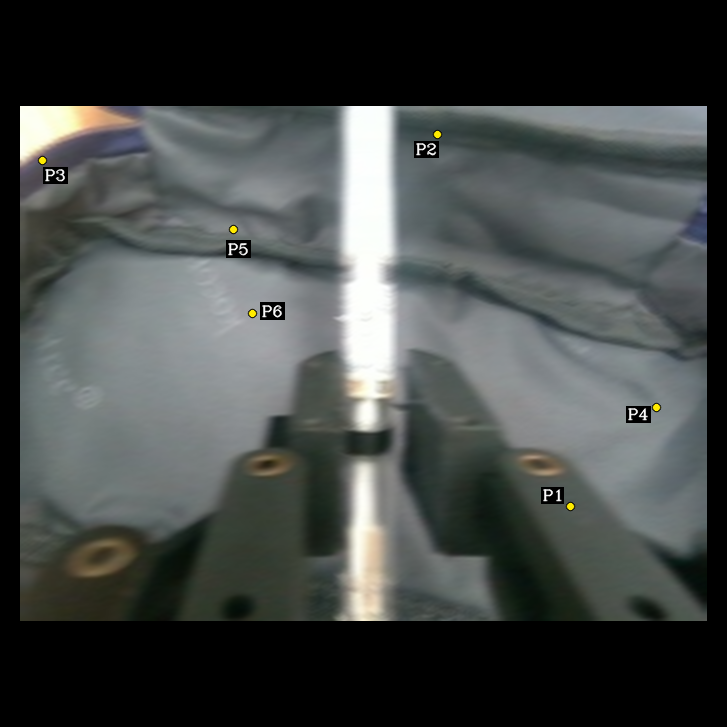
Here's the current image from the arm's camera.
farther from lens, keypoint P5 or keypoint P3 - keypoint P5
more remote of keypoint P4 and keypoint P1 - keypoint P4
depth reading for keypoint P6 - 0.136 m
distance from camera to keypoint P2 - 0.121 m
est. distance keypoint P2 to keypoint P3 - 0.102 m
